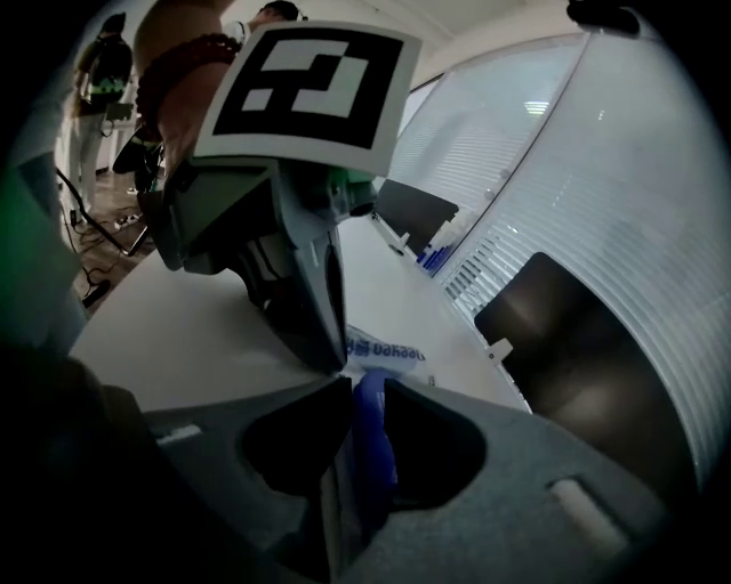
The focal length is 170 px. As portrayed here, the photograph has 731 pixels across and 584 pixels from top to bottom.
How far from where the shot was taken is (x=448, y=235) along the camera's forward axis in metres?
0.492

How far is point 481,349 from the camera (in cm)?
33.3

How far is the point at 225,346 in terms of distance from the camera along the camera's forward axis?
108mm

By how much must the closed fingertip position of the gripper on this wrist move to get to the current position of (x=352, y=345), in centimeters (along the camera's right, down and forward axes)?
(-0.6, -0.3, 5.2)

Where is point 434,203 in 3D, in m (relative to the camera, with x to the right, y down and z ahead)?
(0.268, -0.348, 0.609)

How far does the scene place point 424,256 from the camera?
0.538 meters

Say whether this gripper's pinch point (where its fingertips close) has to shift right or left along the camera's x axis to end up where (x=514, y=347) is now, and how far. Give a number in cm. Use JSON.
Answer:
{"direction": "right", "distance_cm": 31.7}

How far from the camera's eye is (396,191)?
0.885m

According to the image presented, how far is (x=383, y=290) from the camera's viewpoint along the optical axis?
305mm

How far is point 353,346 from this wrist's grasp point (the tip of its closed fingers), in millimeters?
52

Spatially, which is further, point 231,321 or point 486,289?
point 486,289

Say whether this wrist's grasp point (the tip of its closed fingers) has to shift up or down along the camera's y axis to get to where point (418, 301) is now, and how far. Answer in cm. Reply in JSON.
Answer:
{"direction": "up", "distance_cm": 3.3}

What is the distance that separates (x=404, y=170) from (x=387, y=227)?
0.424m

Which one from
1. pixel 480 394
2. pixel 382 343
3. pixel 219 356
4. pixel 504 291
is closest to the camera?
pixel 219 356

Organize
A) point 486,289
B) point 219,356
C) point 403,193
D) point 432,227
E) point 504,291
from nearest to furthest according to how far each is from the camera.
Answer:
point 219,356 → point 504,291 → point 486,289 → point 432,227 → point 403,193

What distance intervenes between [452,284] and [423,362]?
0.407 m

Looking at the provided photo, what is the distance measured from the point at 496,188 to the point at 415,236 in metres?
0.344

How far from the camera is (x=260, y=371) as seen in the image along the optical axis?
110 millimetres

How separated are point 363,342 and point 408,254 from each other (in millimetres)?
536

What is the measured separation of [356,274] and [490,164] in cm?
61.4

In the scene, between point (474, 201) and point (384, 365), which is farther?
point (474, 201)

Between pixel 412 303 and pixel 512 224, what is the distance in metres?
0.374

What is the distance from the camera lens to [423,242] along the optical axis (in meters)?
0.625

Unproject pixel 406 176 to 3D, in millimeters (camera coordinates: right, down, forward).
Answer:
(232, -680, 887)

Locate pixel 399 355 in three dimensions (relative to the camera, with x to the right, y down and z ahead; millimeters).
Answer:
(33, 64, 166)

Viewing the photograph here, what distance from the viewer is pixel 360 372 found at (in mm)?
142

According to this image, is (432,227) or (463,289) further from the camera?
(432,227)
